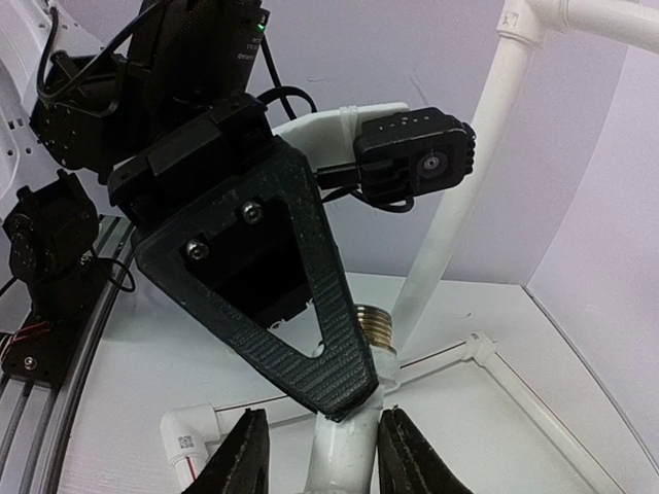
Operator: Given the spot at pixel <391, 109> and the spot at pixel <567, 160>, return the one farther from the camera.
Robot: spot at pixel <567, 160>
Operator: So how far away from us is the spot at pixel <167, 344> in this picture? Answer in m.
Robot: 0.346
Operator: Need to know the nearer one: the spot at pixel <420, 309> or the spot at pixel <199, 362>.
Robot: spot at pixel <420, 309>
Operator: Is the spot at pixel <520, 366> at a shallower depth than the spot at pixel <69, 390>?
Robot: No.
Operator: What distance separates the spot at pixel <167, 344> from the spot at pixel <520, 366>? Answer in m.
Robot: 0.466
